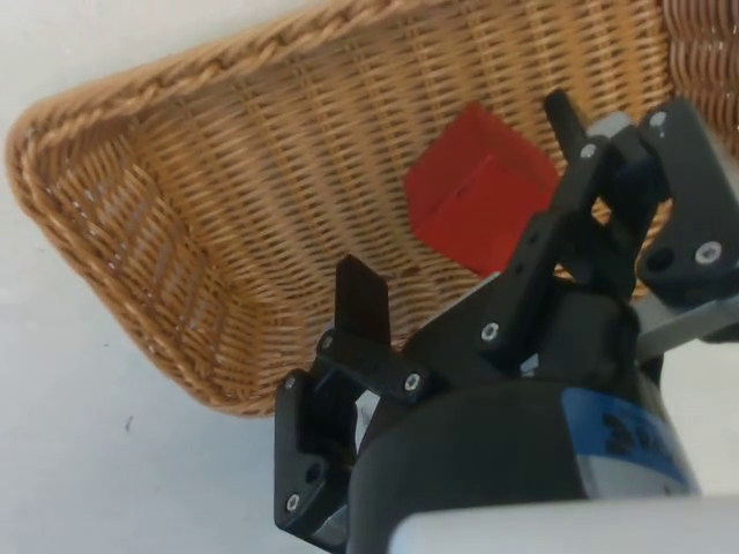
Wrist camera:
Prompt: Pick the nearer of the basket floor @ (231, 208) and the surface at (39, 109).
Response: the surface at (39, 109)

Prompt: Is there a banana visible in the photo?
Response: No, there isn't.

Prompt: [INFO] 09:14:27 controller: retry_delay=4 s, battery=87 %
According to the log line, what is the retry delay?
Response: The retry delay is 4 s.

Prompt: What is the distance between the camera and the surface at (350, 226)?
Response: 14.2 in

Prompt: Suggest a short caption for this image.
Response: Robot gripper above a wicker basket

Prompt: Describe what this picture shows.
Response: A black robotic gripper is held over a woven wicker basket with a red, box-like object inside, on a pale surface.

